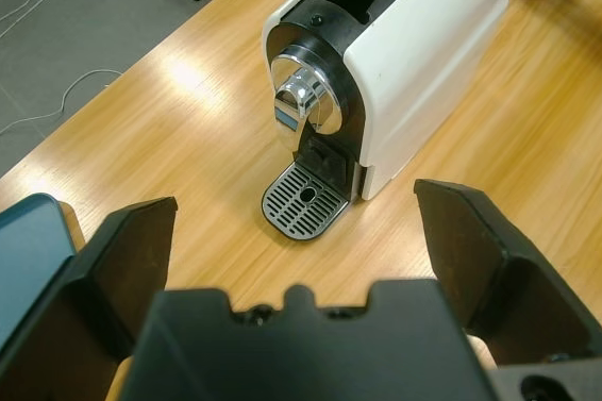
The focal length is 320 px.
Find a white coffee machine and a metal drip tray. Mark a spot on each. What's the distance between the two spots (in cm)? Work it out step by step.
White coffee machine: pixel (374, 48), depth: about 18.3 cm
Metal drip tray: pixel (301, 204), depth: about 35.6 cm
Offset across the image: about 9.1 cm
Depth offset = 35.6 - 18.3 = 17.3 cm
Total distance = sqrt(offset across the image^2 + depth offset^2) = sqrt(9.1^2 + 17.3^2) = 19.5 cm
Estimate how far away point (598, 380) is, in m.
0.048
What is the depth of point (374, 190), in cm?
35.1
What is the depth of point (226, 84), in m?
0.459
